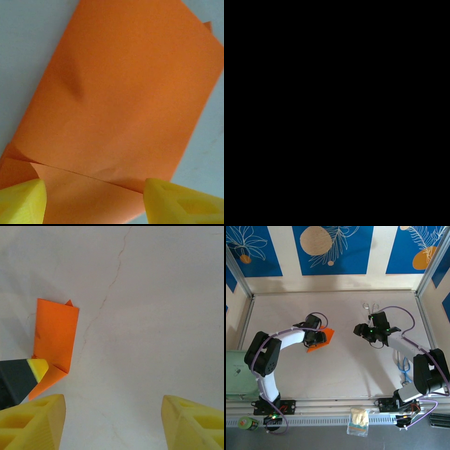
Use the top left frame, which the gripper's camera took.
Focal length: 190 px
[request] Relative to my fingertips, how far to the side is the sheet at 130,98?
[reply] right: 1.9 centimeters
[request] How far forward is the sheet at 130,98, measured from the fingertips along where the gripper points?
(A) 6.0 centimeters (B) 12.6 centimeters (C) 2.9 centimeters
[reply] (C)
